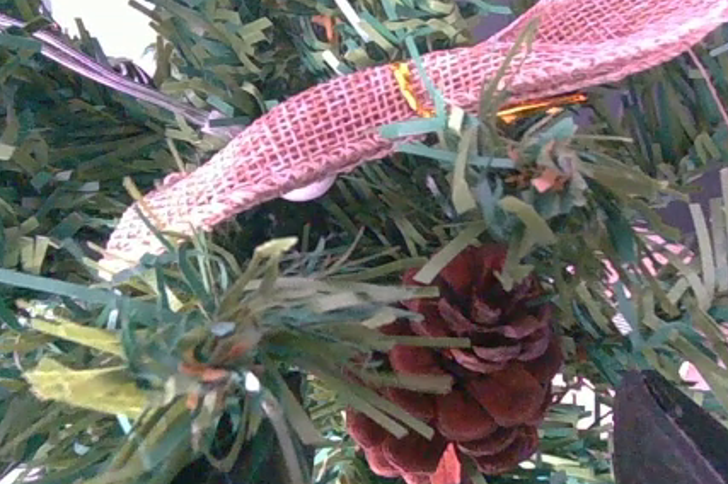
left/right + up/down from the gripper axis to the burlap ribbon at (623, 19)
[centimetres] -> Go 2.8 cm right and 4.5 cm up.
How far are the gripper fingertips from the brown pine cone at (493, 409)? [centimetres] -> About 0.4 cm straight-line.
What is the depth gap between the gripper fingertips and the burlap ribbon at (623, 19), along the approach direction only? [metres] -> About 0.047 m, forward only.
